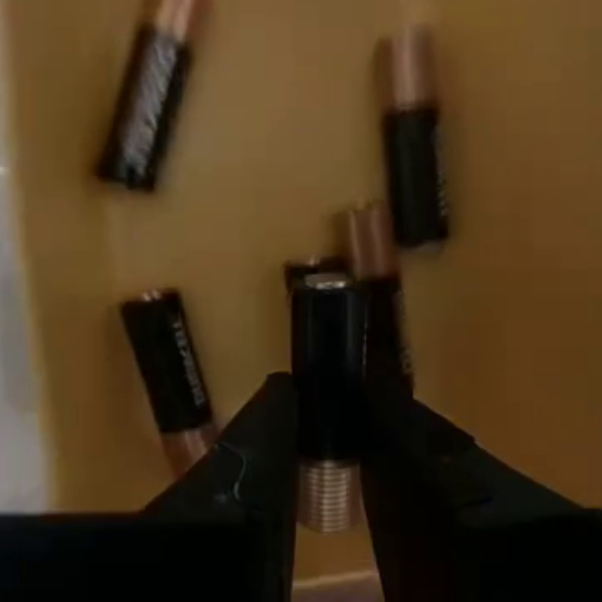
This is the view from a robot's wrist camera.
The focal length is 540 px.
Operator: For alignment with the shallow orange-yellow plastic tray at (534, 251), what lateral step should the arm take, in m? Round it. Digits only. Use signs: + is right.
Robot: 0.05
